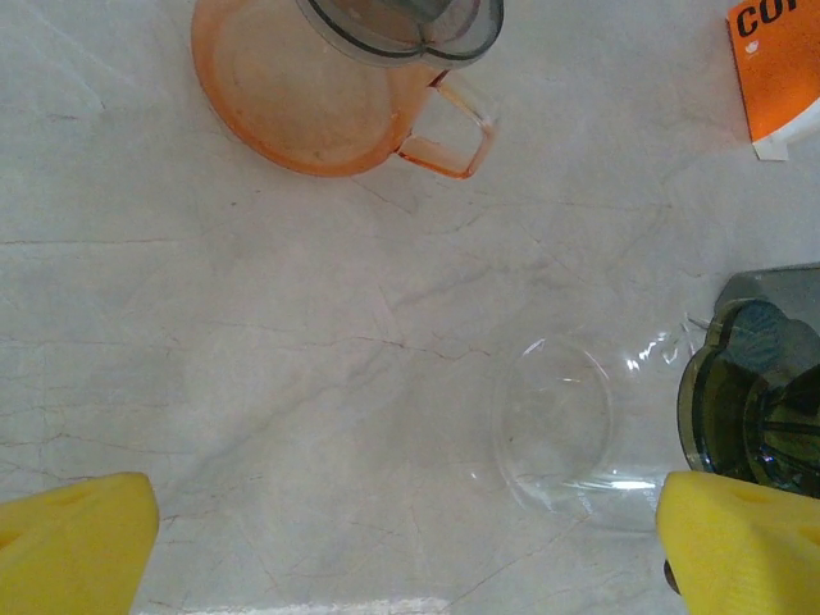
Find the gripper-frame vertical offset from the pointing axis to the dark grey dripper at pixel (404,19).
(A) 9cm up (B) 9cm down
A
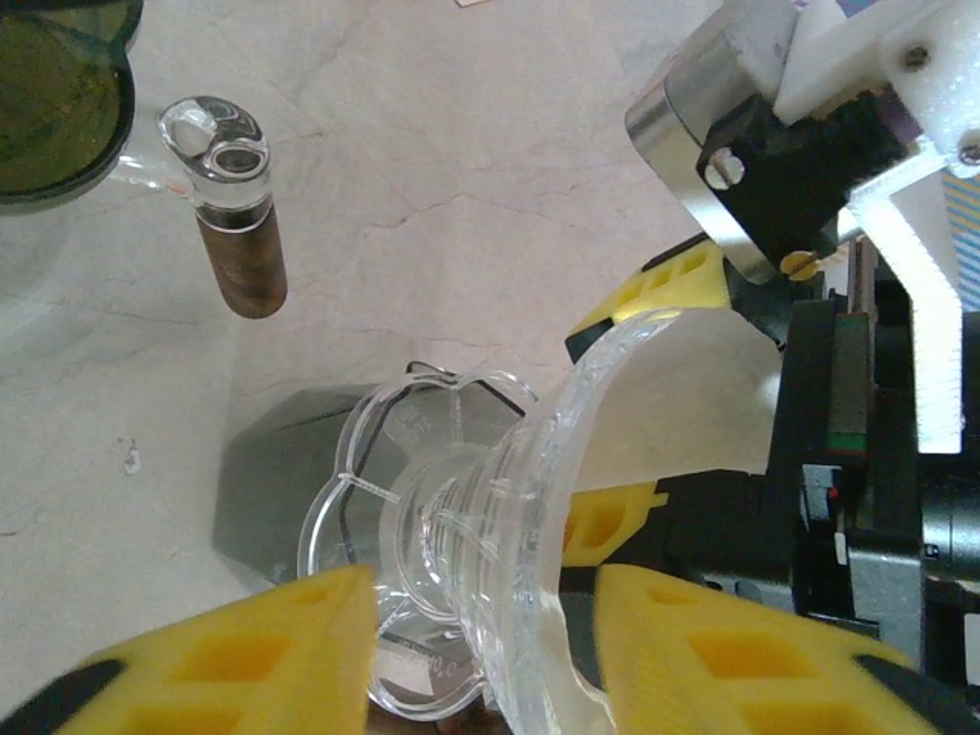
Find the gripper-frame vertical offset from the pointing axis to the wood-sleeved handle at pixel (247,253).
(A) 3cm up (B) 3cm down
A
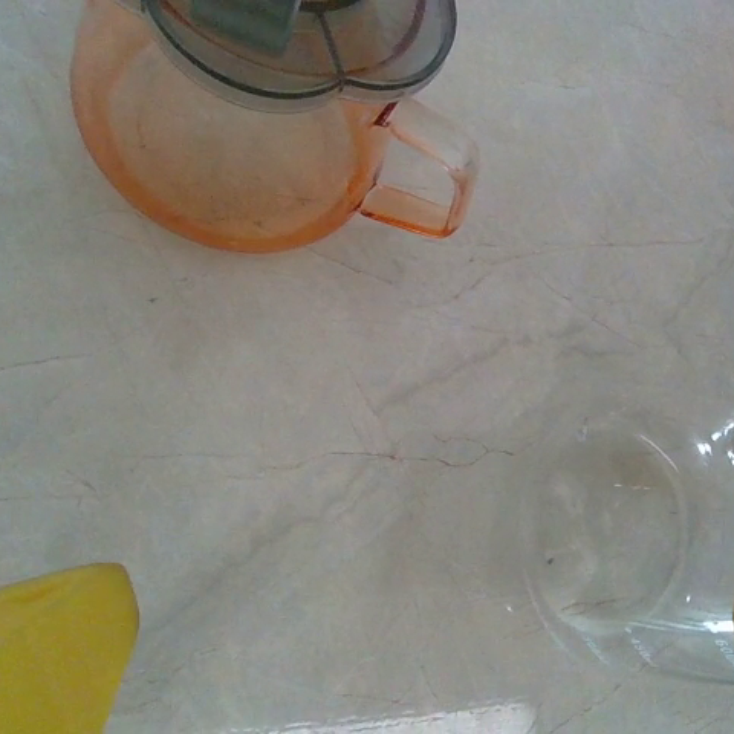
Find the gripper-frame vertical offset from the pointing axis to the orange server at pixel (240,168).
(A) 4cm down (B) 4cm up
B
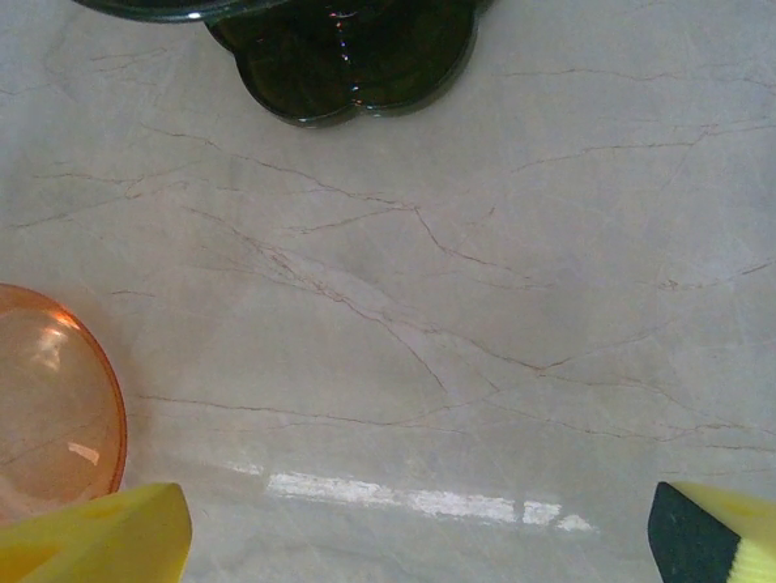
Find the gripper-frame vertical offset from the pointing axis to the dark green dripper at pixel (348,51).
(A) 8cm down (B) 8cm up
B
